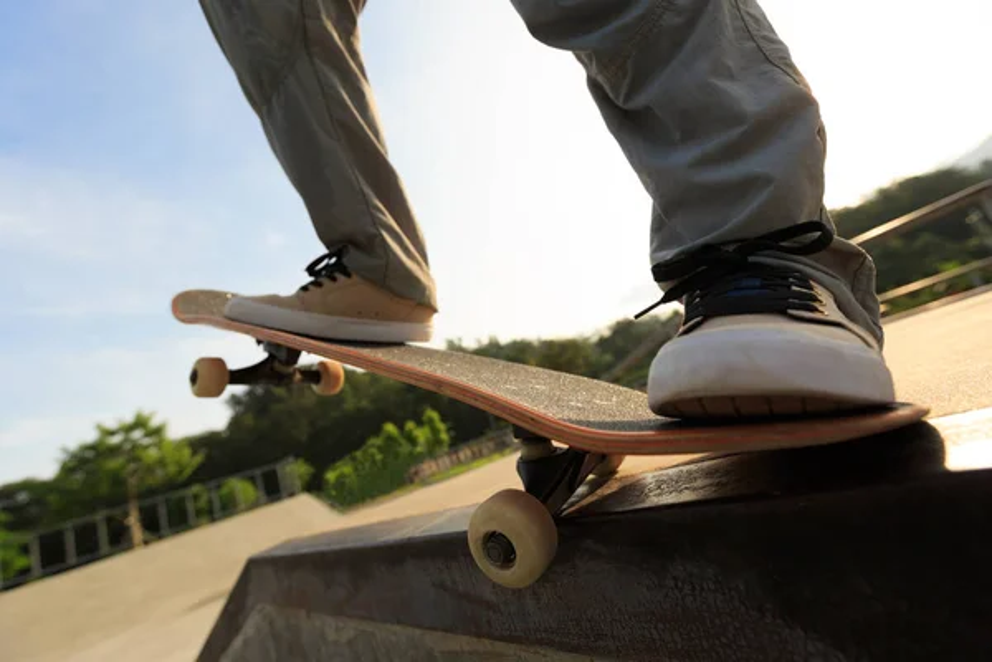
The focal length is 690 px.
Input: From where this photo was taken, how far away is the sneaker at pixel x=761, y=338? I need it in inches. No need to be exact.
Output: 14 inches
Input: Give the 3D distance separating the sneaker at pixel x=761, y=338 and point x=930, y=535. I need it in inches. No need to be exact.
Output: 5 inches
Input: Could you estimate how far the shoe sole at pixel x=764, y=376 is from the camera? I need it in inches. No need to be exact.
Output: 14 inches
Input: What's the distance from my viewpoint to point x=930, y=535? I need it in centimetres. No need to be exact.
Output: 31 centimetres
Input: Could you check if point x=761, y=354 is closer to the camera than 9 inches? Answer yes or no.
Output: no
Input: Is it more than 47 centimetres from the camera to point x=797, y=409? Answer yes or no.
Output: no
